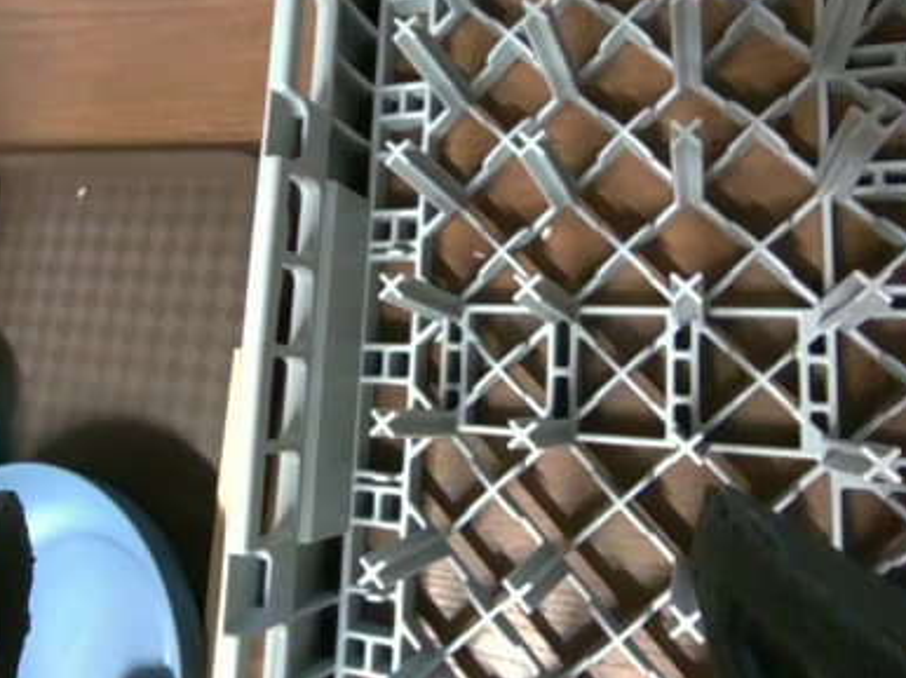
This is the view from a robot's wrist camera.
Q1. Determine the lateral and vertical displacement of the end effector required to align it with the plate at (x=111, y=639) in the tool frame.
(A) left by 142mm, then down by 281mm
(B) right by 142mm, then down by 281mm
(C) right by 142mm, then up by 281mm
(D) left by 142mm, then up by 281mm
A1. A

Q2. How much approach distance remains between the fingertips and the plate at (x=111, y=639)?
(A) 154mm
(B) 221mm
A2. B

